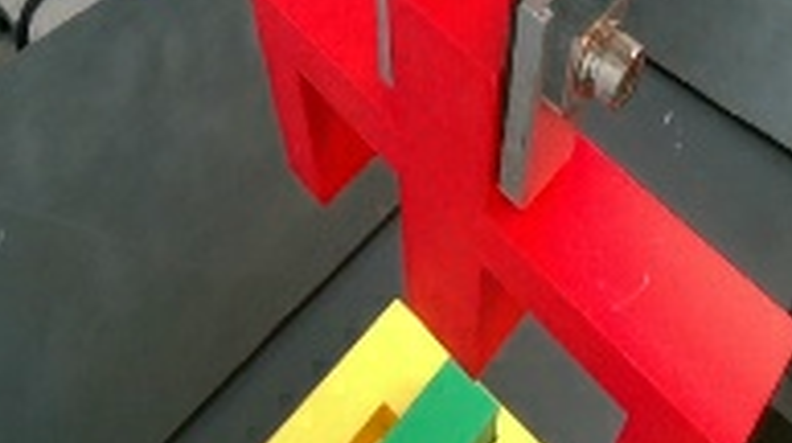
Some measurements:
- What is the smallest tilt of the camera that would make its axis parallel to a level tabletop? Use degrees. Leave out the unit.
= 48
